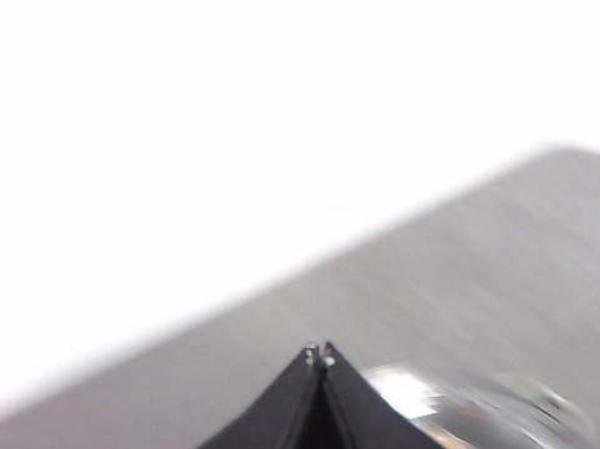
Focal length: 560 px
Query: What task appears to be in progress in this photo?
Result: The gripper appears to be positioned near a shiny, curved object, although the exact task is unclear.
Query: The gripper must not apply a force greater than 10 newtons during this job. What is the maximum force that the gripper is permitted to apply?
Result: The maximum permitted force is 10 newtons.
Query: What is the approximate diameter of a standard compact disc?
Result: About 12 centimetres.
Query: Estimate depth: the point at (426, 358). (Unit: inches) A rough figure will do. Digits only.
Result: 27
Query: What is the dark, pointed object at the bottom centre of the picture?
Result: It is the gripper of the robot or hand-held device.
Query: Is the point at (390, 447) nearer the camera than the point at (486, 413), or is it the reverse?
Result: point at (390, 447)
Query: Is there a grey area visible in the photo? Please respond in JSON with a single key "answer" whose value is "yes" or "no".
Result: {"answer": "yes"}
